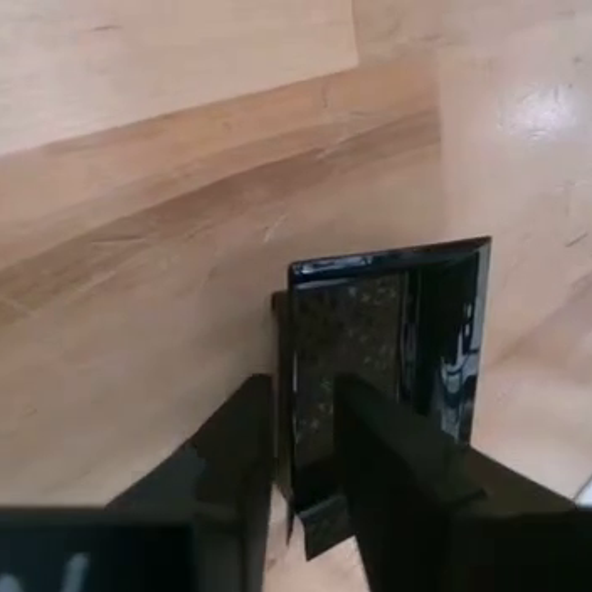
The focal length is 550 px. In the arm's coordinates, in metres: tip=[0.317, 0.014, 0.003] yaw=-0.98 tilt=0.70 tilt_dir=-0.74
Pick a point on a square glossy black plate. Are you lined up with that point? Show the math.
Square glossy black plate: pixel (389, 328)
Where the gripper would land if lowered vertically: (307, 402)
Offset right in the picture ≈ 0.024 m
Offset up in the picture ≈ 0.012 m
Picture right, in the arm's axes = (cos(yaw), sin(yaw)) = (cos(-0.98), sin(-0.98)) = (0.557, -0.830)
Picture up, in the arm's axes = (-sin(yaw), cos(yaw)) = (0.830, 0.557)
Move = offset right * picture right + offset up * picture up = 0.024 * (0.557, -0.830) + 0.012 * (0.830, 0.557) = (0.023, -0.013) m
Target = tip + move = (0.317, 0.014) + (0.023, -0.013) = (0.340, 0.001) m
Distance to move = sqrt(0.023^2 + (-0.013)^2) = 0.026 m
Lined up (within 0.02 m)? 0.026 >= 0.02, so no
